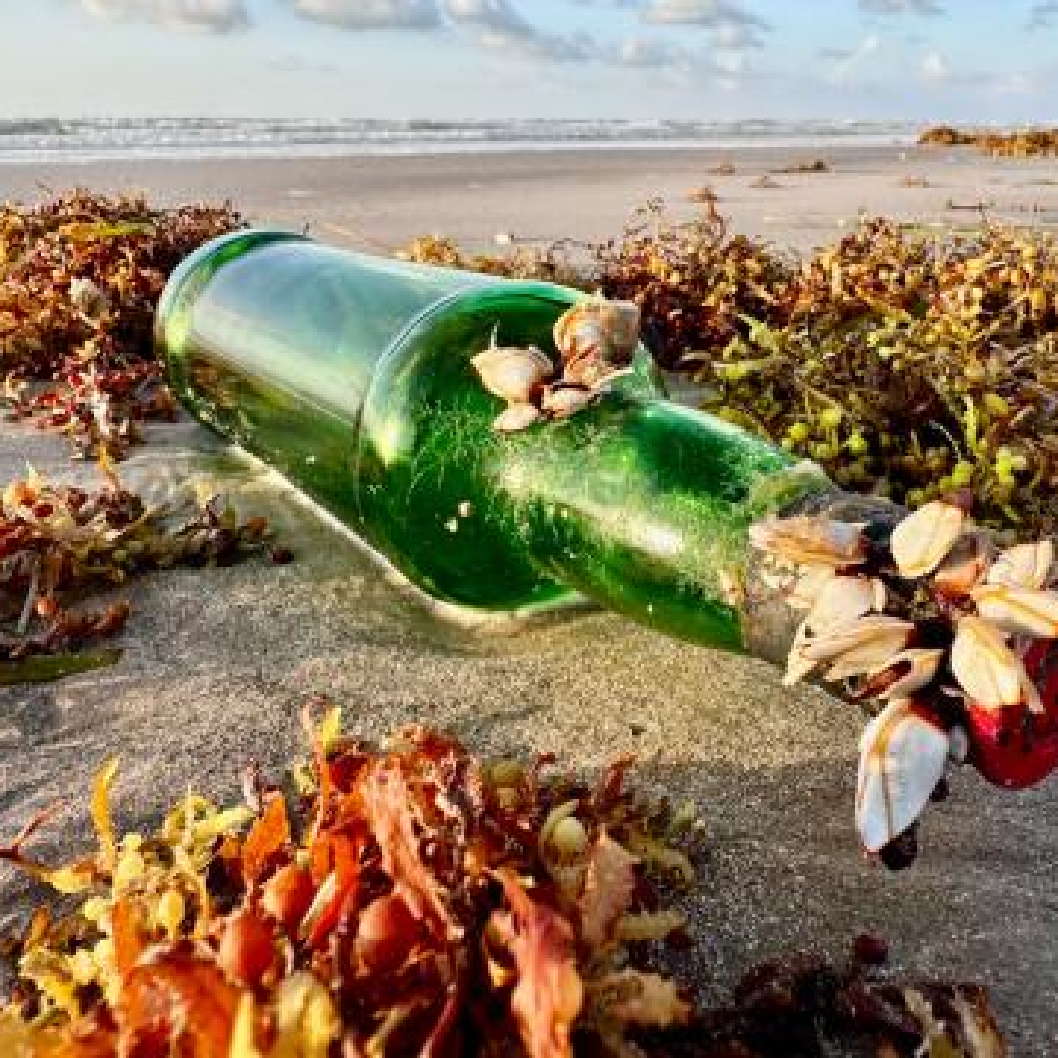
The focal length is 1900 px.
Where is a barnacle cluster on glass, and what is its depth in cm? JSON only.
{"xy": [912, 639], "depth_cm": 29.2}
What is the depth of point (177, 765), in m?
0.38
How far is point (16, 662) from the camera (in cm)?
42.5
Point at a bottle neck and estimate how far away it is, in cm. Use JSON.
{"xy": [648, 509], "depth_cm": 36.0}
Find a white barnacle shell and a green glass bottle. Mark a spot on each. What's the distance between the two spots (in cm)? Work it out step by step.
White barnacle shell: pixel (897, 771), depth: about 28.5 cm
Green glass bottle: pixel (536, 489), depth: about 39.2 cm
Gap across the image: about 7.2 cm
Depth gap = 39.2 - 28.5 = 10.7 cm
Distance = sqrt(gap across the image^2 + depth gap^2) = sqrt(7.2^2 + 10.7^2) = 12.9 cm
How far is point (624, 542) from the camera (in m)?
0.37
